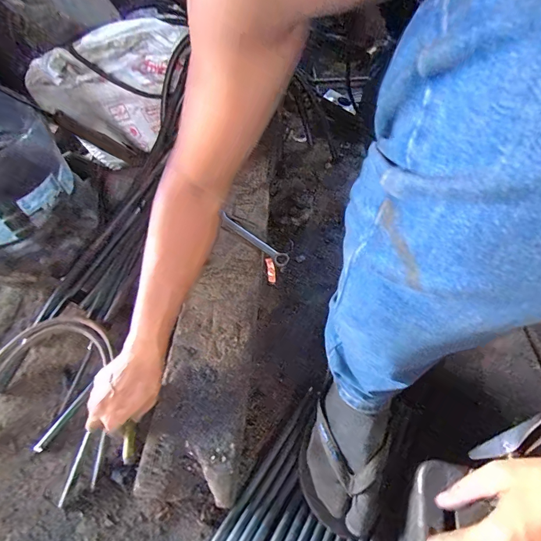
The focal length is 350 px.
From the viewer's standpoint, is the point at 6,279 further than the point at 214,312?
Yes

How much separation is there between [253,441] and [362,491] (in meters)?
0.154

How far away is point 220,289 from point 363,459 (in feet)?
1.053

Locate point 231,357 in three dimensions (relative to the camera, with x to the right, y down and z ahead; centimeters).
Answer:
(-5.8, 12.8, 51.6)

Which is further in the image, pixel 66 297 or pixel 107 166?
pixel 107 166

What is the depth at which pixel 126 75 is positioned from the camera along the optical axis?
773 mm

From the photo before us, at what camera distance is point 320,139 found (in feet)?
3.005

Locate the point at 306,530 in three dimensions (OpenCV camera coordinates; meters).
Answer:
(0.044, 0.318, 0.429)

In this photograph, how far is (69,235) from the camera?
2.108 ft

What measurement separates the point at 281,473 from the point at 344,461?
0.091 metres

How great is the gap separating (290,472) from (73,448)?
1.034 ft

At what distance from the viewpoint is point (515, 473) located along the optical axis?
10.42 inches

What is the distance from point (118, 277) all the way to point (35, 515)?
35.7 centimetres

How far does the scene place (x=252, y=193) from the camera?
0.698m

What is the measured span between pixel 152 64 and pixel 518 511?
94.9 cm

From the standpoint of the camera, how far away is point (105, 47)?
76.8 centimetres

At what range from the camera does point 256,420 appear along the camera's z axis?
50.3 cm

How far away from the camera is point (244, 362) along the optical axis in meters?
0.512

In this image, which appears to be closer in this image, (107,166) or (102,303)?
(102,303)

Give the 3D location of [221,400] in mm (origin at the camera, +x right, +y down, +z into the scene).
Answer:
(-67, 178, 480)

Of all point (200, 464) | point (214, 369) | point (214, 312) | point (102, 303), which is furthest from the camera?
point (102, 303)

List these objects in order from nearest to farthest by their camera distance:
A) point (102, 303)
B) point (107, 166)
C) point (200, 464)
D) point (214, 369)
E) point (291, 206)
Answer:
1. point (200, 464)
2. point (214, 369)
3. point (102, 303)
4. point (291, 206)
5. point (107, 166)

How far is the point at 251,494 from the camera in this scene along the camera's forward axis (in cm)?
45.5
